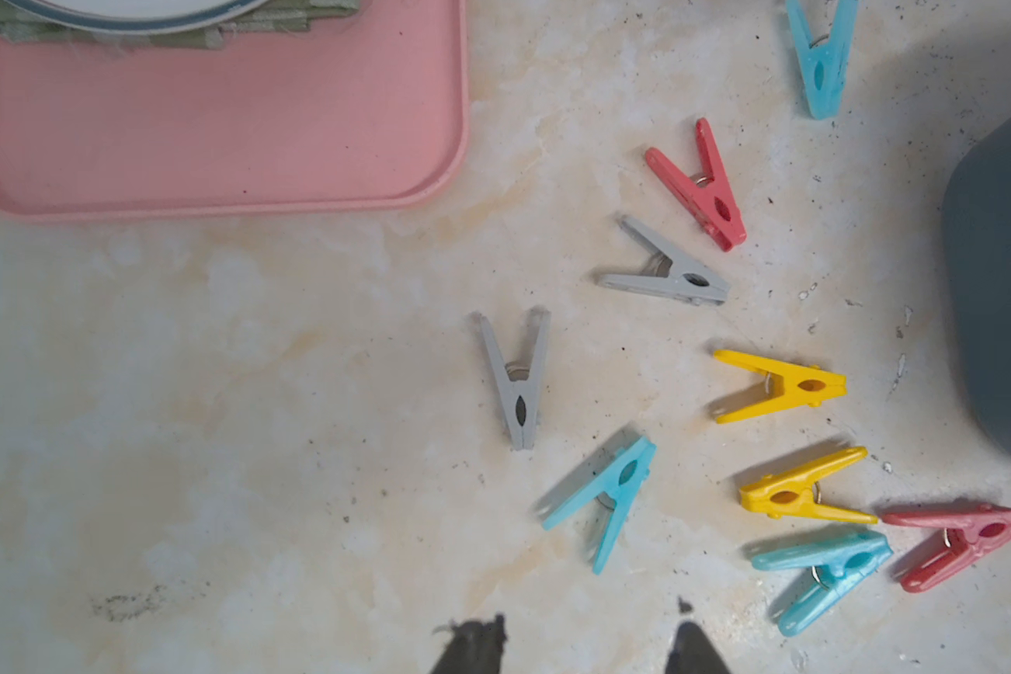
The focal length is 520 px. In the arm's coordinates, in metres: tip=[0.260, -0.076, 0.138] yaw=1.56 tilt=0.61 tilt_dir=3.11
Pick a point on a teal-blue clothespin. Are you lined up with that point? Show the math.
Teal-blue clothespin: at (616, 483)
Going straight down, the gripper lands at: (559, 513)
Offset right in the image ≈ 0.023 m
Offset up in the image ≈ 0.011 m
Image right, in the arm's axes = (cos(yaw), sin(yaw)) = (cos(1.56), sin(1.56)) = (0.011, 1.000)
Image up, in the arm's axes = (-sin(yaw), cos(yaw)) = (-1.000, 0.011)
Move = offset right * image right + offset up * image up = 0.023 * (0.011, 1.000) + 0.011 * (-1.000, 0.011) = (-0.011, 0.023) m
Goal = tip + move = (0.260, -0.076) + (-0.011, 0.023) = (0.249, -0.053) m
Length of the move = sqrt((-0.011)^2 + 0.023^2) = 0.025 m
Lined up (within 0.02 m)? 0.025 >= 0.02, so no
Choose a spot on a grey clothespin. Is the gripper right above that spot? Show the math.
Grey clothespin: at (683, 279)
Going straight down, the gripper lands at: (559, 513)
Offset right in the image ≈ 0.052 m
Offset up in the image ≈ 0.090 m
Image right, in the arm's axes = (cos(yaw), sin(yaw)) = (cos(1.56), sin(1.56)) = (0.011, 1.000)
Image up, in the arm's axes = (-sin(yaw), cos(yaw)) = (-1.000, 0.011)
Move = offset right * image right + offset up * image up = 0.052 * (0.011, 1.000) + 0.090 * (-1.000, 0.011) = (-0.089, 0.053) m
Goal = tip + move = (0.260, -0.076) + (-0.089, 0.053) = (0.171, -0.023) m
Length of the move = sqrt((-0.089)^2 + 0.053^2) = 0.104 m
Lined up (within 0.02 m)? 0.104 >= 0.02, so no
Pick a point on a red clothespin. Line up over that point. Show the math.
Red clothespin: at (704, 195)
Going straight down, the gripper lands at: (559, 513)
Offset right in the image ≈ 0.063 m
Offset up in the image ≈ 0.124 m
Image right, in the arm's axes = (cos(yaw), sin(yaw)) = (cos(1.56), sin(1.56)) = (0.011, 1.000)
Image up, in the arm's axes = (-sin(yaw), cos(yaw)) = (-1.000, 0.011)
Move = offset right * image right + offset up * image up = 0.063 * (0.011, 1.000) + 0.124 * (-1.000, 0.011) = (-0.123, 0.064) m
Goal = tip + move = (0.260, -0.076) + (-0.123, 0.064) = (0.137, -0.012) m
Length of the move = sqrt((-0.123)^2 + 0.064^2) = 0.139 m
Lined up already (within 0.02 m)? 0.139 >= 0.02, so no
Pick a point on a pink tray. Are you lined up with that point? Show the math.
Pink tray: at (326, 117)
Going straight down, the gripper lands at: (559, 513)
Offset right in the image ≈ -0.105 m
Offset up in the image ≈ 0.163 m
Image right, in the arm's axes = (cos(yaw), sin(yaw)) = (cos(1.56), sin(1.56)) = (0.011, 1.000)
Image up, in the arm's axes = (-sin(yaw), cos(yaw)) = (-1.000, 0.011)
Move = offset right * image right + offset up * image up = -0.105 * (0.011, 1.000) + 0.163 * (-1.000, 0.011) = (-0.164, -0.103) m
Goal = tip + move = (0.260, -0.076) + (-0.164, -0.103) = (0.096, -0.179) m
Length of the move = sqrt((-0.164)^2 + (-0.103)^2) = 0.194 m
Lined up (within 0.02 m)? 0.194 >= 0.02, so no
